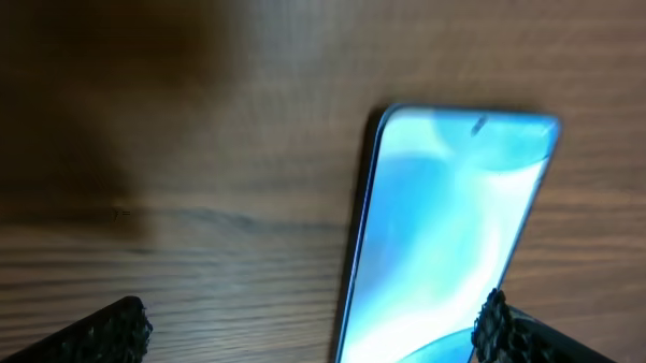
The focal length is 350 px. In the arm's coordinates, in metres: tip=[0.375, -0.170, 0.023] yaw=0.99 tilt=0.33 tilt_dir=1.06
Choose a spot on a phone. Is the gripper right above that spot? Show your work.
Phone: pixel (457, 160)
Where the gripper would land: (280, 240)
Offset right in the picture ≈ 0.065 m
Offset up in the picture ≈ 0.028 m
Picture right, in the arm's axes = (cos(yaw), sin(yaw)) = (cos(0.99), sin(0.99)) = (0.549, 0.836)
Picture up, in the arm's axes = (-sin(yaw), cos(yaw)) = (-0.836, 0.549)
Move = offset right × picture right + offset up × picture up = 0.065 × (0.549, 0.836) + 0.028 × (-0.836, 0.549) = (0.012, 0.070) m
Goal = tip + move = (0.375, -0.170) + (0.012, 0.070) = (0.387, -0.100) m
Distance to move = √(0.012² + 0.070²) = 0.071 m
Lined up (within 0.02 m)? 0.071 ≥ 0.02, so no
